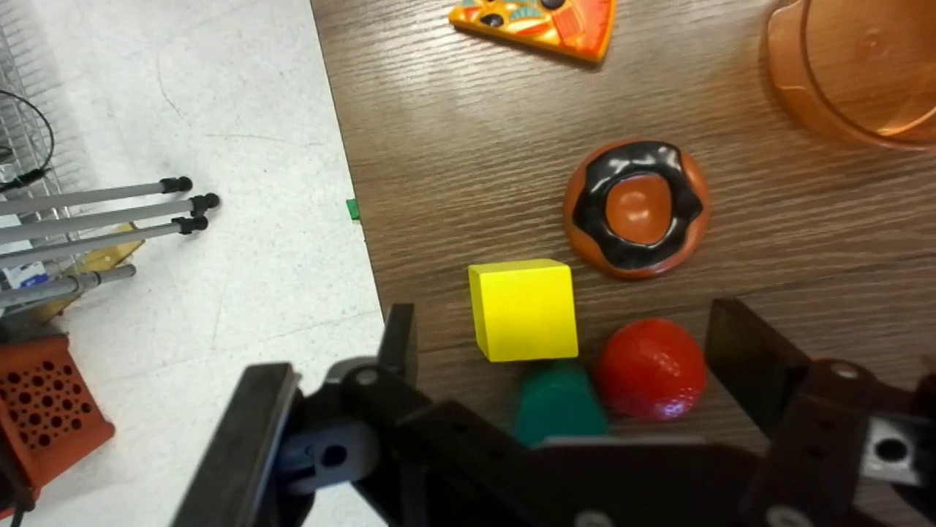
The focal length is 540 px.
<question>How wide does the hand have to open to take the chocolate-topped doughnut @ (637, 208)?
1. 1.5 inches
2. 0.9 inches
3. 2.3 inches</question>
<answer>3</answer>
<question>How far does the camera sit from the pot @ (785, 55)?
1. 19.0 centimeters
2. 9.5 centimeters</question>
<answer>1</answer>
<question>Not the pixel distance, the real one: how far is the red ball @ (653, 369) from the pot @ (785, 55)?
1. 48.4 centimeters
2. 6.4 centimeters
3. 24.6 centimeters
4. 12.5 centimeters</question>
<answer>4</answer>
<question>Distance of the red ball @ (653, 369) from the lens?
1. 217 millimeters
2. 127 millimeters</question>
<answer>1</answer>
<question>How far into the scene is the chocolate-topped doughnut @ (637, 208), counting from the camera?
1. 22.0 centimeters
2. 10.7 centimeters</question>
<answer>1</answer>
